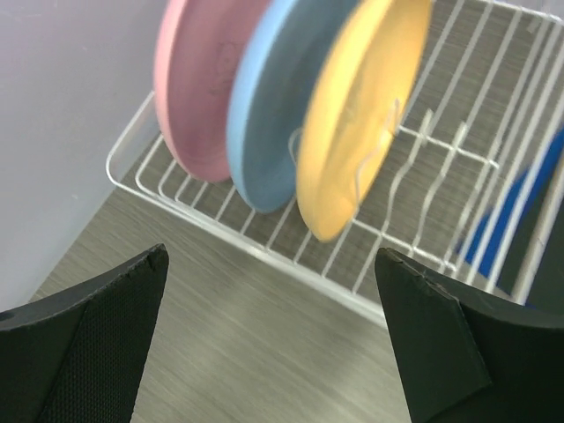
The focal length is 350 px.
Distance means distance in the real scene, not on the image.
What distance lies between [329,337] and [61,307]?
27.3 centimetres

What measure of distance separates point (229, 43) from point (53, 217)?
0.856 feet

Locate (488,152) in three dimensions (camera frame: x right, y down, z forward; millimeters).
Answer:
(212, -63, 352)

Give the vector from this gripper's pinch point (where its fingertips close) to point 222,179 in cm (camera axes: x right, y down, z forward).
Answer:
(-5.2, -4.9, 16.6)

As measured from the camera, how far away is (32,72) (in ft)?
0.92

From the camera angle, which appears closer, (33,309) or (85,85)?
(33,309)

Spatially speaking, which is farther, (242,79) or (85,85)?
(85,85)

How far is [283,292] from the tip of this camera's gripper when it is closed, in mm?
197

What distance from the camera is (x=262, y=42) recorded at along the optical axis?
19.4 centimetres

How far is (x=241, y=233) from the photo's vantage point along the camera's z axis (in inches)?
14.08

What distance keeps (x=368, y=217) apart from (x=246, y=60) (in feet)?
0.68

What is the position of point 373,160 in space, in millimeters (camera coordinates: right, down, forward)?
(87, -50, 332)

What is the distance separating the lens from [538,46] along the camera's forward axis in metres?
0.38

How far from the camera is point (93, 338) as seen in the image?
0.09m

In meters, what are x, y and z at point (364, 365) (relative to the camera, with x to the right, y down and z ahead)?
(0.074, 0.137, 0.311)

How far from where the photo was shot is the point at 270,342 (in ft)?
1.07

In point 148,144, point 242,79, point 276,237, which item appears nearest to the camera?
point 242,79

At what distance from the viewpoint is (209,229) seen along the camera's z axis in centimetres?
36.3

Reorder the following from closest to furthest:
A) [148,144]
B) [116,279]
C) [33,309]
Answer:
1. [33,309]
2. [116,279]
3. [148,144]

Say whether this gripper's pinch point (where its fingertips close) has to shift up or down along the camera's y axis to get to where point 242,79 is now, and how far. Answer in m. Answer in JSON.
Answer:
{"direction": "up", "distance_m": 0.095}

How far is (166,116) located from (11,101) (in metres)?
0.15

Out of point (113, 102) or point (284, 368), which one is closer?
point (284, 368)

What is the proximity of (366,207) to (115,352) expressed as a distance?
288 millimetres

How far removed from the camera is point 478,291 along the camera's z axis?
0.319 ft

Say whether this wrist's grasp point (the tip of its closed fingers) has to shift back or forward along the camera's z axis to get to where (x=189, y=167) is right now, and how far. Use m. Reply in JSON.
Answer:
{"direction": "forward", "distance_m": 0.121}

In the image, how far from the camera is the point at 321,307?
33.0 centimetres

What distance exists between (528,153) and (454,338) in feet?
1.14
